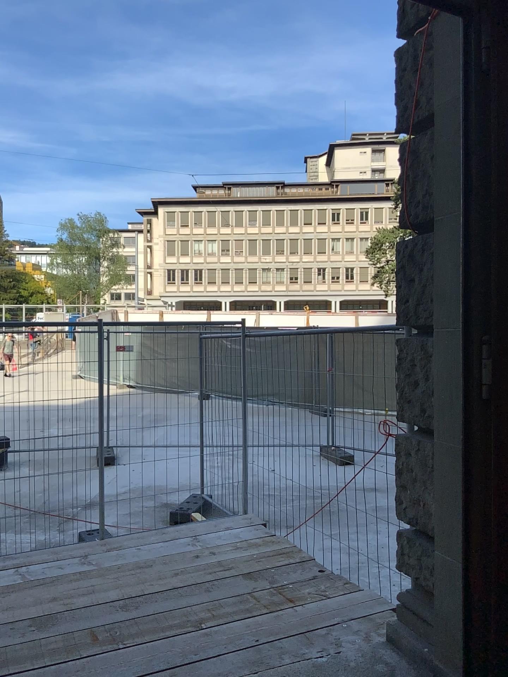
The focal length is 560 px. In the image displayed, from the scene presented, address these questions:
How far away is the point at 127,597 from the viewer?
136 inches

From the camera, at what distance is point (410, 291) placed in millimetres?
2816

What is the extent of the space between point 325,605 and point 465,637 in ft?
4.29

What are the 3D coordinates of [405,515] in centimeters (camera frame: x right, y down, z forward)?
(78, 95, 290)

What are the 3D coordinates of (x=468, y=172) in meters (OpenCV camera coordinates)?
(0.80, -0.59, 2.10)

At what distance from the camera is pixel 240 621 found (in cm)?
318

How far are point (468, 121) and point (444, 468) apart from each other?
53.4 inches

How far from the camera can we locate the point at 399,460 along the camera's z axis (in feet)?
9.71

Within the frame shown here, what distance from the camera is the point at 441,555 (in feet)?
7.91

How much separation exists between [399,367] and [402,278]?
0.46 m

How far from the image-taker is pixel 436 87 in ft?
8.31

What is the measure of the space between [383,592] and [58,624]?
2.44 meters

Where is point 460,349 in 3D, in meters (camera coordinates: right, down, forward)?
(0.77, 0.07, 2.09)

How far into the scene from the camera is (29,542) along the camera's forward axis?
440 centimetres

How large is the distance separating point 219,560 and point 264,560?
320 mm

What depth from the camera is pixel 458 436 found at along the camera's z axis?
6.97 feet

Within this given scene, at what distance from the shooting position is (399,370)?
292 centimetres
